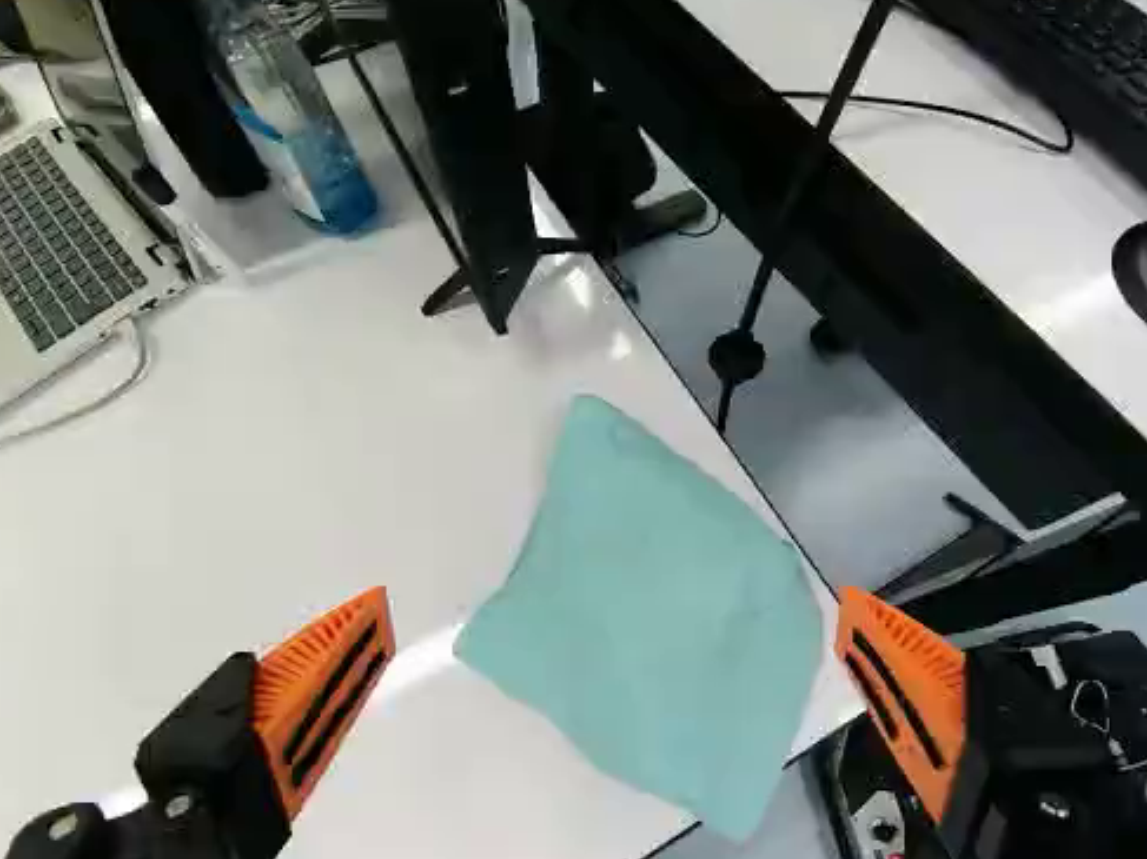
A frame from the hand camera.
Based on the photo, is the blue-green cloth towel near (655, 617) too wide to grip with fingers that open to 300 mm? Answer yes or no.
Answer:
No.
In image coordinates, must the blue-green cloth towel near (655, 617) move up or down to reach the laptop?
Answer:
Up.
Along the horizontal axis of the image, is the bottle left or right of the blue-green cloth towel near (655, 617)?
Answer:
Left.
